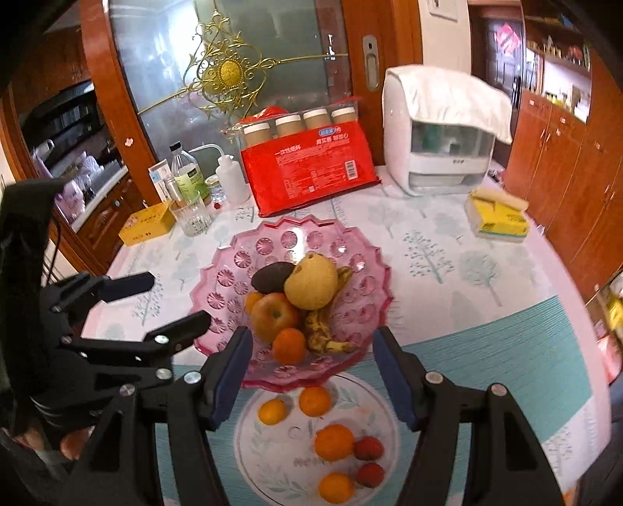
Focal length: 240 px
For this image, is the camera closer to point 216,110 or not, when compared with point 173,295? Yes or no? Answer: no
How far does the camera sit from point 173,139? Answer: 53.8 centimetres or so.
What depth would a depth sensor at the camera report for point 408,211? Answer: Depth: 47.2 centimetres.
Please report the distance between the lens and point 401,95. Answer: Looks like 33.2 centimetres.
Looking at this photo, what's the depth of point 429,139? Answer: I'd estimate 39.0 centimetres.
